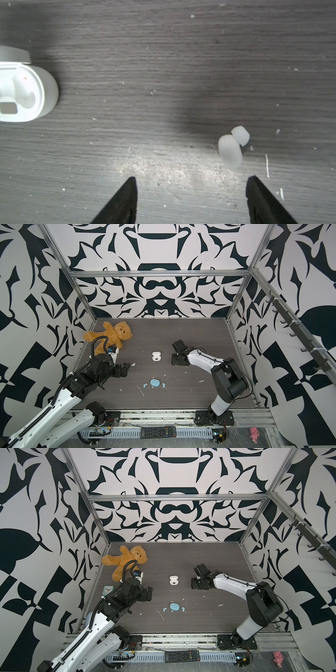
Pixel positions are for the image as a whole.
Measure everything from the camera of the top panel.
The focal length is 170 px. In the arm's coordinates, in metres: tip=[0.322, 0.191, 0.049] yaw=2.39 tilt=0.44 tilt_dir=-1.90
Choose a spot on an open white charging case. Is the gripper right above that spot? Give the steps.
Open white charging case: at (15, 94)
Where the gripper would land: (201, 154)
Offset right in the image ≈ -0.132 m
Offset up in the image ≈ 0.045 m
Image right, in the arm's axes = (cos(yaw), sin(yaw)) = (cos(2.39), sin(2.39)) = (-0.731, 0.683)
Image up, in the arm's axes = (-sin(yaw), cos(yaw)) = (-0.683, -0.731)
Move = offset right × image right + offset up × image up = -0.132 × (-0.731, 0.683) + 0.045 × (-0.683, -0.731) = (0.066, -0.123) m
Target = tip + move = (0.322, 0.191) + (0.066, -0.123) = (0.388, 0.068) m
Distance to move = √(0.066² + (-0.123)²) = 0.140 m
Lined up (within 0.02 m)? 0.140 ≥ 0.02, so no
